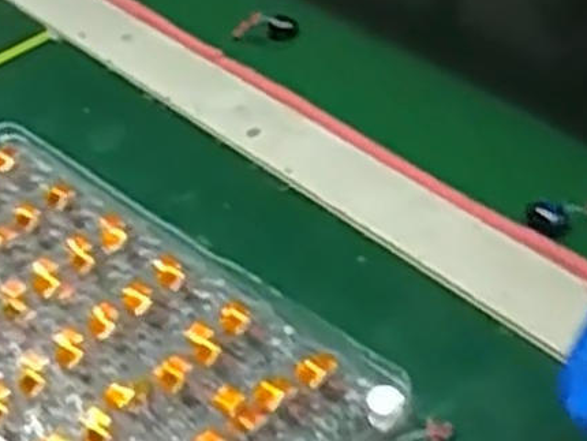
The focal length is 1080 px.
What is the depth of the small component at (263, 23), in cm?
62.6
